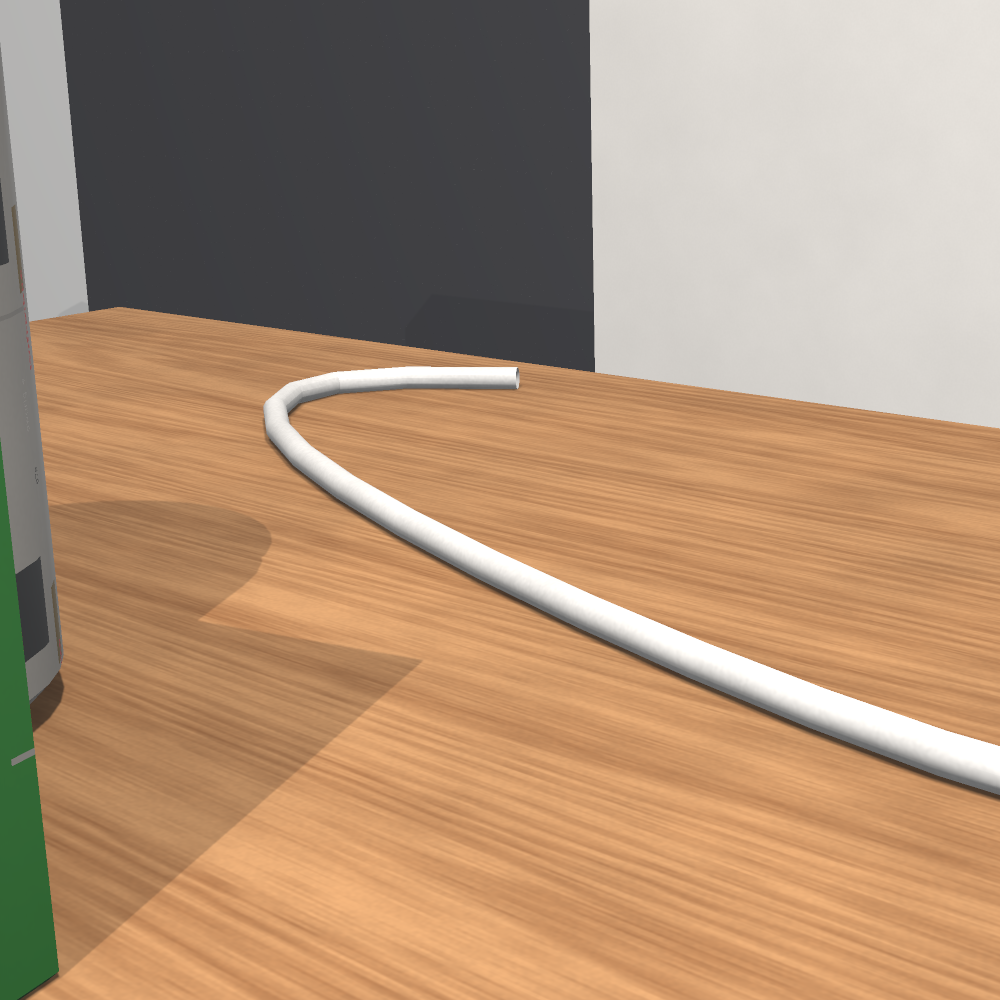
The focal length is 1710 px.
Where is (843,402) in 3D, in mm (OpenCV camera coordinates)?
(144, -41, 716)

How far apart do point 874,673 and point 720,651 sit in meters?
0.023

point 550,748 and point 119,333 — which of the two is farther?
point 119,333

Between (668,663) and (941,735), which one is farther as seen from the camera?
(668,663)

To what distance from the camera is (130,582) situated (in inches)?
11.25

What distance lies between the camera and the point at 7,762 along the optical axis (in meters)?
0.156

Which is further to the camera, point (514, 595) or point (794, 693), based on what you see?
point (514, 595)

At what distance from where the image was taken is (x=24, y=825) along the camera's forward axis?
159 millimetres

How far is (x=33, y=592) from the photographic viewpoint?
0.220 metres

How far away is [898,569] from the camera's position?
28.0 centimetres

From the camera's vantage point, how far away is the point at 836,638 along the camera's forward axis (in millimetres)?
250

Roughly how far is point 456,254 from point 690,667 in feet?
4.823

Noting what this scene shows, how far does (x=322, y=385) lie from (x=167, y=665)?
184 millimetres

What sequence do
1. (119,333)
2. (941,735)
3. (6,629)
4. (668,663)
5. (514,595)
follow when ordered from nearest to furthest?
(6,629), (941,735), (668,663), (514,595), (119,333)

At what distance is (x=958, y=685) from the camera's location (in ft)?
0.757

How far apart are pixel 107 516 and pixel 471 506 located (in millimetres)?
70

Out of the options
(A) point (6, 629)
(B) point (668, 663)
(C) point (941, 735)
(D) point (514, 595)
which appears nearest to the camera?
(A) point (6, 629)

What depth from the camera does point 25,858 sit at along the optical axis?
0.523 ft

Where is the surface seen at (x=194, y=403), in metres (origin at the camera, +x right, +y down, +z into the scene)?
(-0.076, -0.024, 0.425)

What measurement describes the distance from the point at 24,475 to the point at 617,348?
1.938 feet

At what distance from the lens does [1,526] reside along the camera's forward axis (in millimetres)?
152

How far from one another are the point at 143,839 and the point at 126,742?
0.029 m

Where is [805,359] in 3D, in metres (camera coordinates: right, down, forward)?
(0.130, -0.060, 0.724)
